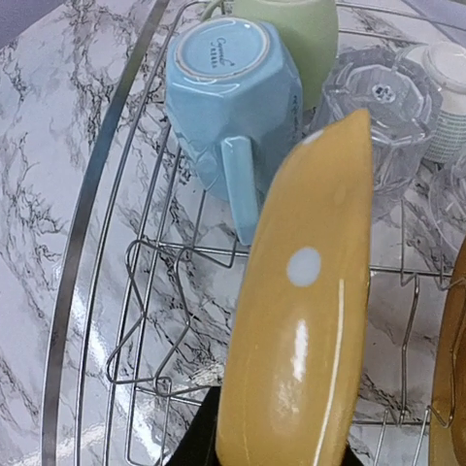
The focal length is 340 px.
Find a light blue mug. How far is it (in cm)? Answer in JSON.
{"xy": [234, 89], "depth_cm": 13.9}
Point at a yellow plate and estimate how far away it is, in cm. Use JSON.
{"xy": [294, 363], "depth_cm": 5.5}
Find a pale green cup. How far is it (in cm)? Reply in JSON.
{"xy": [305, 23], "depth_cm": 16.9}
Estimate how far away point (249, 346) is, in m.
0.062
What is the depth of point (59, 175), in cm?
29.6
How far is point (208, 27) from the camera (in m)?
0.151
